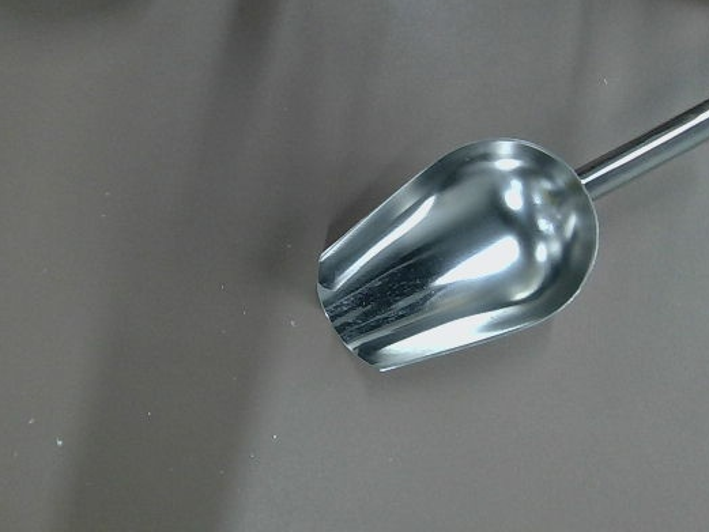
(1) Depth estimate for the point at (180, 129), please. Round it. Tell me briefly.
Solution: The point at (180, 129) sits about 35 centimetres away.
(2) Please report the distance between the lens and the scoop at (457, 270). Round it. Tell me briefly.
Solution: Roughly 34 centimetres from the viewpoint.
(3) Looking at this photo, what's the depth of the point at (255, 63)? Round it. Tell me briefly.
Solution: Depth: 36 centimetres.
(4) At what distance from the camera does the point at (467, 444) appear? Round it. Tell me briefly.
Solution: Around 36 centimetres.
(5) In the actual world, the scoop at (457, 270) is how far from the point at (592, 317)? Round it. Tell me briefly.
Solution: Estimated: 8 centimetres.
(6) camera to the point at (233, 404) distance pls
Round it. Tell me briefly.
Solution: Close to 35 centimetres.
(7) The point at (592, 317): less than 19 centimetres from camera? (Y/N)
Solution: N.
